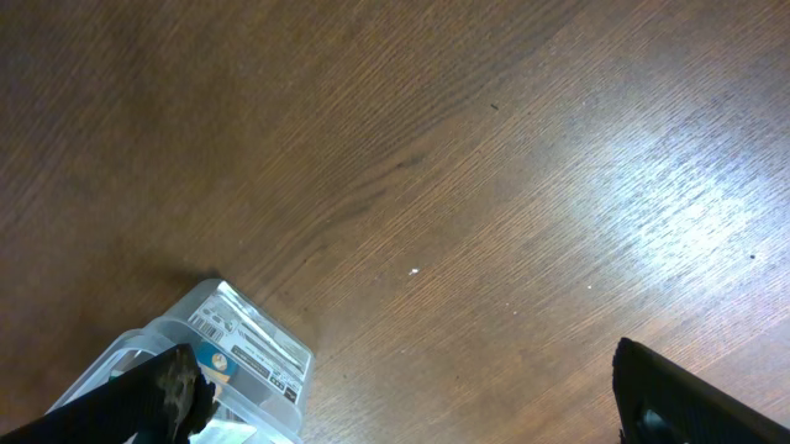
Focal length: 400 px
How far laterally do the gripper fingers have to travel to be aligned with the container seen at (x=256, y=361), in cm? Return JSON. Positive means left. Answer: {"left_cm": 9.2}
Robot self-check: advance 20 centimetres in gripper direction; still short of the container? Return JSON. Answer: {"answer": false}
